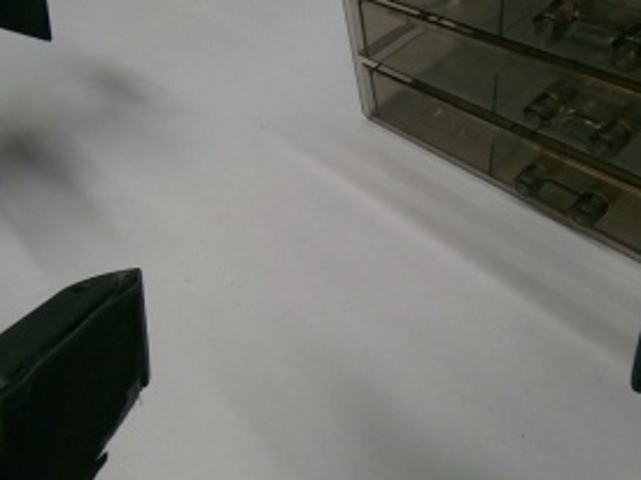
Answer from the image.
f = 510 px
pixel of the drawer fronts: (x=590, y=117)
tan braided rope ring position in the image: Not found
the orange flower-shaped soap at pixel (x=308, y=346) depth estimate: Can't see any orange flower-shaped soap
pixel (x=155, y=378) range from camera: 20.9 cm
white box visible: N
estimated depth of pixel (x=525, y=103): 18.6 cm
